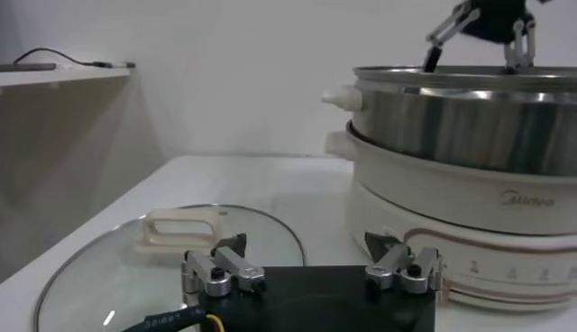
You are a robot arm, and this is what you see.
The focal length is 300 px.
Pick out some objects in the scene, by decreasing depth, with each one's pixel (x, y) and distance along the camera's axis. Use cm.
- white wall shelf: [58, 76], 51.5 cm
- glass lid: [131, 272], 34.5 cm
- white electric cooker: [442, 168], 25.1 cm
- stainless steel steamer pot: [480, 117], 22.6 cm

